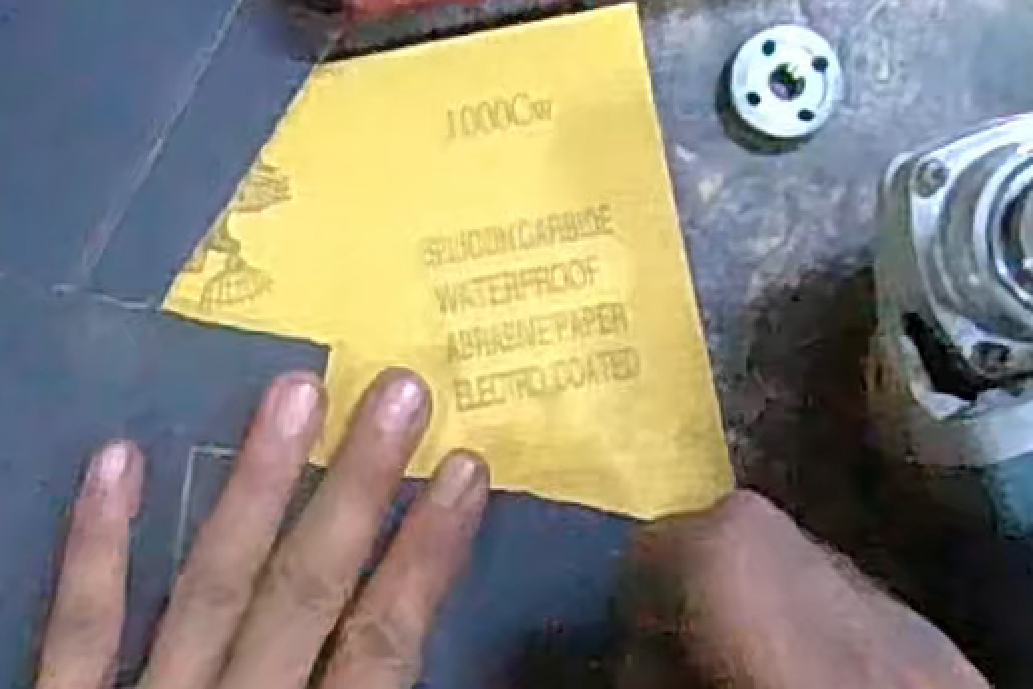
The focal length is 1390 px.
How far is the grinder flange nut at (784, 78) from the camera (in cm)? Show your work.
Endpoints: (785, 23), (785, 149)
True span: about 3.3 cm
Span in pixels = 149 - 23 = 126 px
Depth = focal length * true span / span in pixels = 1390 * 3.3 / 126 = 36.4 cm
